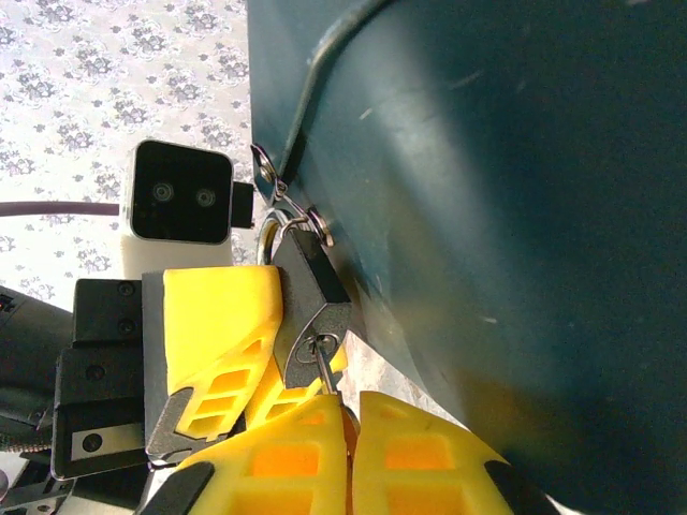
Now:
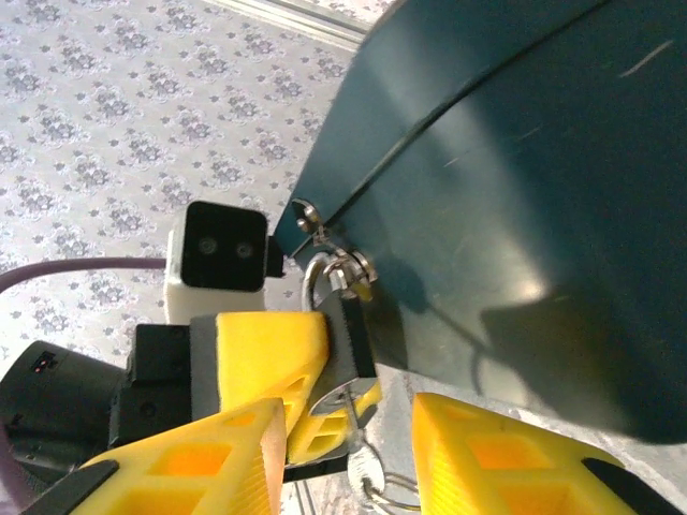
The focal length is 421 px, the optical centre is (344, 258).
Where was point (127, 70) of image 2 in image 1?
[109, 23]
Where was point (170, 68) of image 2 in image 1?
[155, 22]
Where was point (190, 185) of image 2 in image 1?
hidden
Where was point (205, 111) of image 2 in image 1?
[194, 70]
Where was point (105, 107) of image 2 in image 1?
[87, 65]
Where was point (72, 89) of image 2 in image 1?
[50, 44]
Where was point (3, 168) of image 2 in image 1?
out of view
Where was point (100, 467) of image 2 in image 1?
on the gripper
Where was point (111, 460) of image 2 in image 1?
on the gripper
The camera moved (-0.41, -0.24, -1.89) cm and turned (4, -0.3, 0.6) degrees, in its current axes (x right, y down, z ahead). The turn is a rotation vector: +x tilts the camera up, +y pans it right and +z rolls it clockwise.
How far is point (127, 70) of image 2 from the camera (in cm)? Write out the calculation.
In image 1: (109, 23)
Lens distortion: small
With the camera's turn undone = (109, 23) rotated by (-4, 0.3, -0.6) degrees = (118, 63)
Disparity in x = 118 - 127 = -9 px, too small to triangulate
Estimated depth: about 67.0 cm
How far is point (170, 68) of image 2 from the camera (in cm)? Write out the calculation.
In image 1: (155, 22)
Lens distortion: small
With the camera's turn undone = (155, 22) rotated by (-4, 0.3, -0.6) degrees = (162, 62)
Disparity in x = 162 - 170 = -8 px, too small to triangulate
Estimated depth: about 68.4 cm
